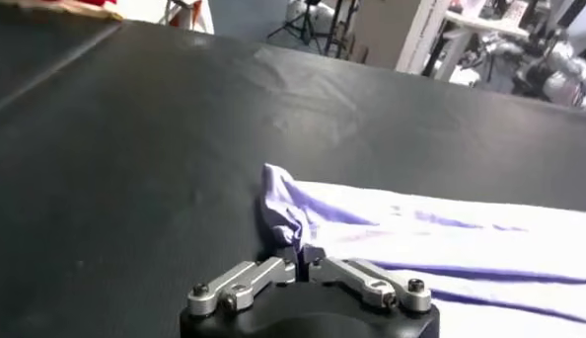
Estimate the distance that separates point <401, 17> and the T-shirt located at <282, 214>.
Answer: 129.9 centimeters
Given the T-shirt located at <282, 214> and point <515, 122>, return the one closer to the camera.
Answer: the T-shirt located at <282, 214>
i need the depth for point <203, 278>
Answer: 20.0 centimeters
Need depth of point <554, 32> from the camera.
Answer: 149.3 centimeters
